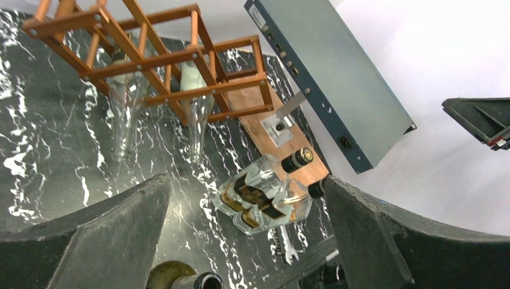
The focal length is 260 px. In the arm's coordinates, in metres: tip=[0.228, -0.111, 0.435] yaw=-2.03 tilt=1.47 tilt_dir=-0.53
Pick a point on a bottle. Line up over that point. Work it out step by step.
Bottle: at (261, 180)
Where the gripper would land: (104, 265)
Error right in the picture ≈ 0.196 m
Error up in the picture ≈ 0.140 m
Picture right, in the arm's axes = (cos(yaw), sin(yaw)) = (cos(-2.03), sin(-2.03)) = (-0.443, -0.896)
Picture up, in the arm's axes = (-sin(yaw), cos(yaw)) = (0.896, -0.443)
Move = error right · picture right + error up · picture up = 0.196 · (-0.443, -0.896) + 0.140 · (0.896, -0.443) = (0.039, -0.238) m
Goal = tip + move = (0.228, -0.111) + (0.039, -0.238) = (0.267, -0.349) m
Distance to move = √(0.039² + (-0.238)²) = 0.241 m
Already lined up (within 0.02 m)? 0.241 ≥ 0.02, so no
